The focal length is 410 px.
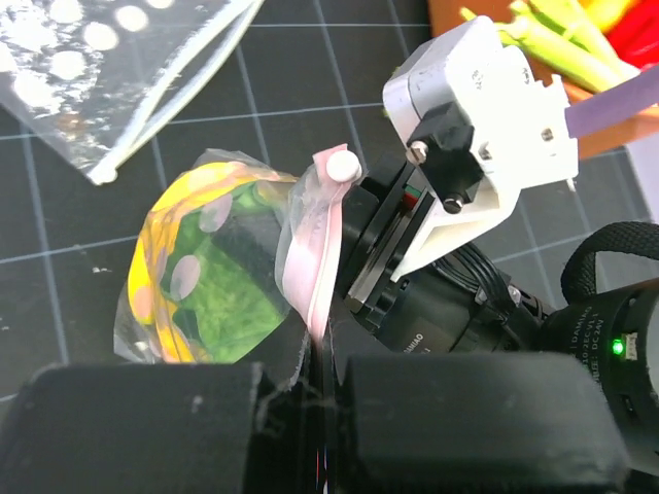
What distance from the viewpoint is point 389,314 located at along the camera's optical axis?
0.17m

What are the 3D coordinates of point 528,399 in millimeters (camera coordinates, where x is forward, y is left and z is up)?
(32, -16, -12)

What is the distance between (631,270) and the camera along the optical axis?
567mm

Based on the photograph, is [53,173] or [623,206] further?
[623,206]

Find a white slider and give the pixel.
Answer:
[340,166]

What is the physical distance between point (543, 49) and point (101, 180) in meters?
0.37

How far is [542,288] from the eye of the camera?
50.6 cm

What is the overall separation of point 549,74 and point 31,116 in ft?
1.46

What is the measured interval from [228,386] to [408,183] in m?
0.14

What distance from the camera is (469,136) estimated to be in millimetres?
105

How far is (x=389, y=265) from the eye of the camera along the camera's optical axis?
0.14 m

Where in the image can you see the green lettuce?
(221, 298)

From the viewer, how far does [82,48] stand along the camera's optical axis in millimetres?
376

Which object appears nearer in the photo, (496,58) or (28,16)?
(496,58)

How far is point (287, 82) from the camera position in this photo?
1.465 ft

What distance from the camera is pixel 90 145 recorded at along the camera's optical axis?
0.36m

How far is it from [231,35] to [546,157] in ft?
1.27

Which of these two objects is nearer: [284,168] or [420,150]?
[420,150]

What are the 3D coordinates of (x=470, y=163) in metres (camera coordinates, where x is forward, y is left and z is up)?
(0.108, -0.037, 0.023)
